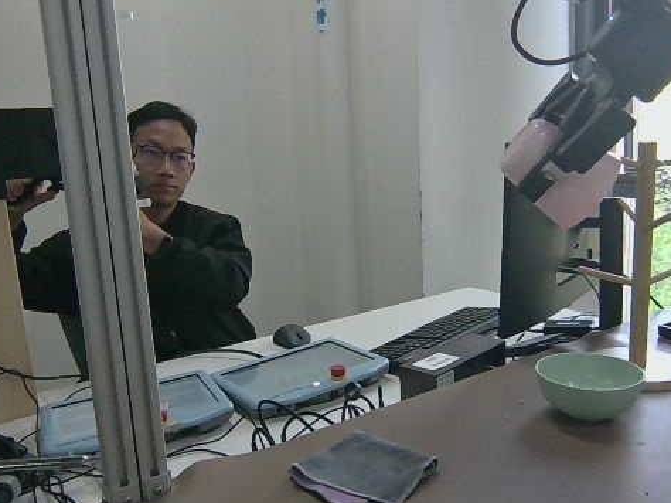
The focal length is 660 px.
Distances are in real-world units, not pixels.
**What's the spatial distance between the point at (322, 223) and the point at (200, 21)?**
0.98 m

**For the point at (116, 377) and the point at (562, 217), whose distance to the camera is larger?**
the point at (116, 377)

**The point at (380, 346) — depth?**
1.42 m

